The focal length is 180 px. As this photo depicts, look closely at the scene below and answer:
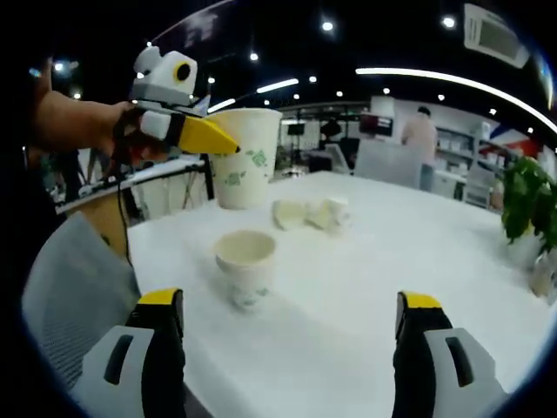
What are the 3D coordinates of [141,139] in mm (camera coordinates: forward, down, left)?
(149, -82, 166)

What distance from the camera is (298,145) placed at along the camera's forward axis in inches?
225.05

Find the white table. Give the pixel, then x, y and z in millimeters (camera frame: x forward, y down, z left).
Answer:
[419, 252], at (331, 92, -297)

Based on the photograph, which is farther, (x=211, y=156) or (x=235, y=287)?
(x=235, y=287)

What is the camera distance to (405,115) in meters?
3.804

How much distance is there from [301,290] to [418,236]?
0.359m

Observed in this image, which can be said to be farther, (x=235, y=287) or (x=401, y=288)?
(x=401, y=288)

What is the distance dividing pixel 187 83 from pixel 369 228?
1.614ft

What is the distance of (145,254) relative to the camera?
1.045 ft

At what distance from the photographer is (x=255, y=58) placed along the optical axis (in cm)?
228.4

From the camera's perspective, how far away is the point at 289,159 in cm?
598.3

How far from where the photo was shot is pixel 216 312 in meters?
0.214

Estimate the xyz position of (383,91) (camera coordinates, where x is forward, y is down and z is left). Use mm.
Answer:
(3891, -3409, -2729)

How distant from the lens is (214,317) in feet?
0.672

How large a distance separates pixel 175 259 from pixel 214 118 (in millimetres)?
312

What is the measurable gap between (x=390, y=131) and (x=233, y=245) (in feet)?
10.703

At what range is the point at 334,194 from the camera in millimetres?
742

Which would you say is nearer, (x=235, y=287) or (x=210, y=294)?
(x=235, y=287)
